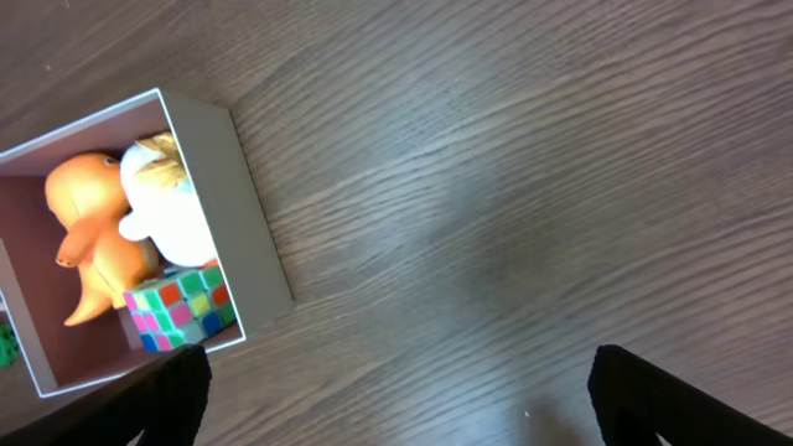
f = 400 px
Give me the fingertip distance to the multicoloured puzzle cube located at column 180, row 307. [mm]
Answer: The straight-line distance between the gripper tips and the multicoloured puzzle cube located at column 180, row 307 is 289 millimetres.
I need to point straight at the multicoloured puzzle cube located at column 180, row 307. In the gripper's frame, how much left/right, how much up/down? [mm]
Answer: To center the multicoloured puzzle cube located at column 180, row 307 on the tool axis, the gripper moves 174 millimetres left and 127 millimetres down.
